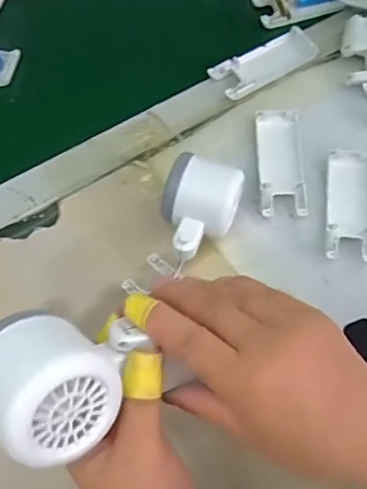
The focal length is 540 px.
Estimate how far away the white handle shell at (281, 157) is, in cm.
47.4
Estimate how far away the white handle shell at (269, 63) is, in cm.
52.2
